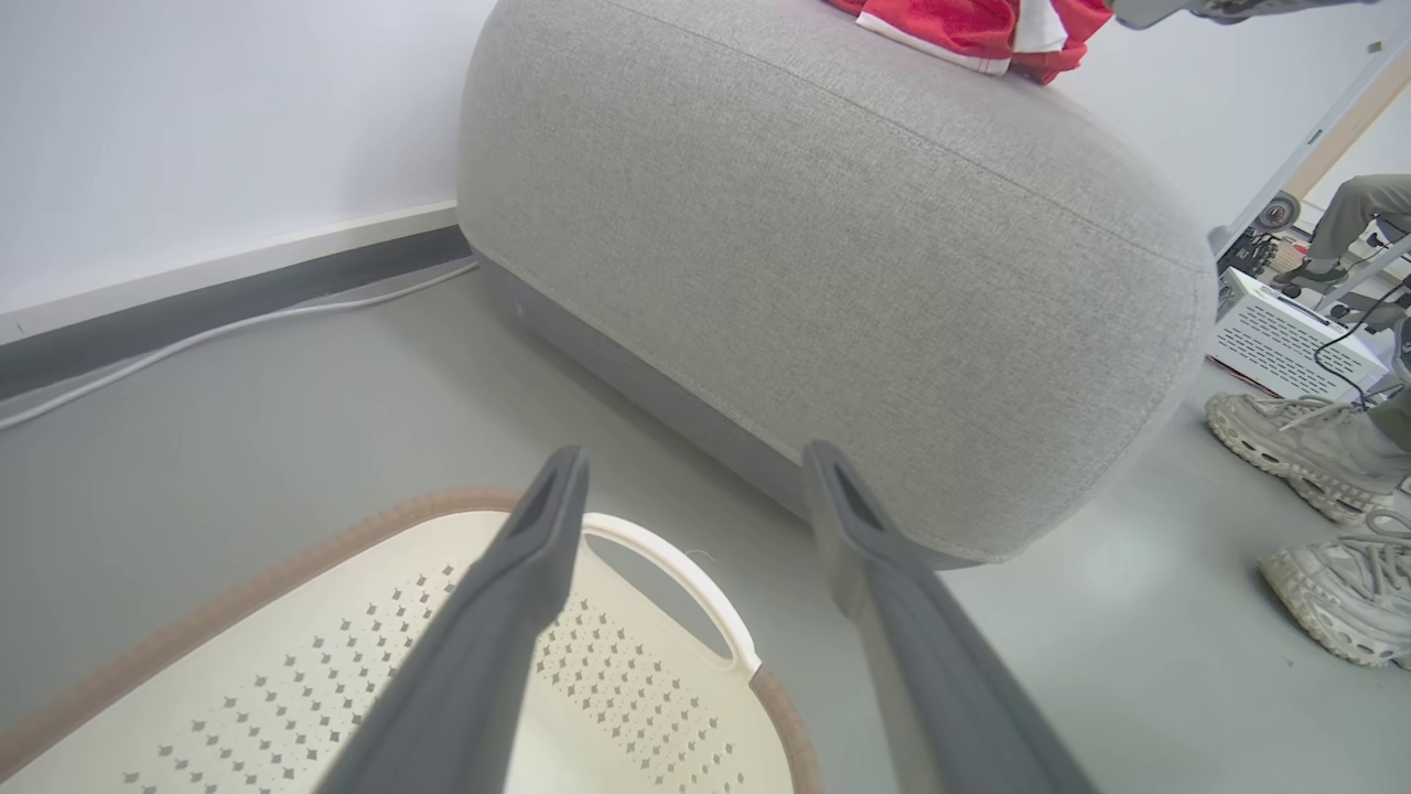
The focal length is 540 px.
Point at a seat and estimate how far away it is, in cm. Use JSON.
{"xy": [838, 221], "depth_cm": 30.9}
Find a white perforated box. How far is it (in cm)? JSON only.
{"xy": [1289, 341], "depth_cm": 104.9}
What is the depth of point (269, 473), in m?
0.383
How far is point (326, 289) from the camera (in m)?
0.542
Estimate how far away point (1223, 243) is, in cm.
127.1
